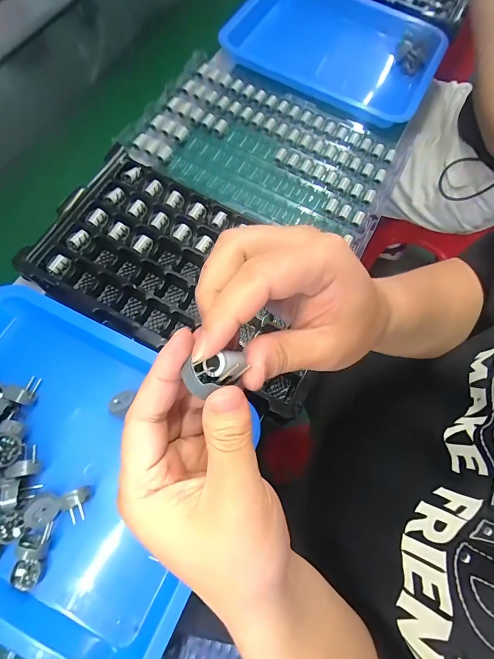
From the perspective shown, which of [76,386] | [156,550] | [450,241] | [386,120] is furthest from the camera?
[450,241]

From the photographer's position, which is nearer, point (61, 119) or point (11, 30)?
point (11, 30)

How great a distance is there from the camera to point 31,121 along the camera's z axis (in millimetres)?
1554

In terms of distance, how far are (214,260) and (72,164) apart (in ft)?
6.44

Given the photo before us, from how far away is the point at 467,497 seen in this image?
0.24 m

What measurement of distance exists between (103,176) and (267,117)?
25.7cm

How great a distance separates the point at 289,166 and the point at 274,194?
0.185 ft

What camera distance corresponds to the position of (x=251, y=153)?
496 millimetres

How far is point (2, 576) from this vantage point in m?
0.31

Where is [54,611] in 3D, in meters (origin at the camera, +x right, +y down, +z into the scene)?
(-0.171, 0.251, 0.305)

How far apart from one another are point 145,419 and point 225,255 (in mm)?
89

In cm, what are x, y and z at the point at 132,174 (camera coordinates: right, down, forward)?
(-14.8, -20.0, 44.5)

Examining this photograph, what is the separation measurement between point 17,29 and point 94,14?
296 millimetres

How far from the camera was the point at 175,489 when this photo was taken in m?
0.17

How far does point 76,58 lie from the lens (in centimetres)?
126.6

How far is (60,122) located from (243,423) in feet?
6.18

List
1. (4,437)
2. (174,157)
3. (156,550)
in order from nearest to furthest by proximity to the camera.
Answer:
1. (156,550)
2. (4,437)
3. (174,157)

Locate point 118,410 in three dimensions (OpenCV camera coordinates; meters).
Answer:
(-0.132, 0.083, 0.352)

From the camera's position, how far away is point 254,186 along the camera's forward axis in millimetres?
471

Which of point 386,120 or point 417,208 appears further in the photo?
point 417,208

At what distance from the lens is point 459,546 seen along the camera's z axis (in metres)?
0.21

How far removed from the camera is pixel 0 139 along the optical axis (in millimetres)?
1635

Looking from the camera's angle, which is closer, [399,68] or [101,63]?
[399,68]
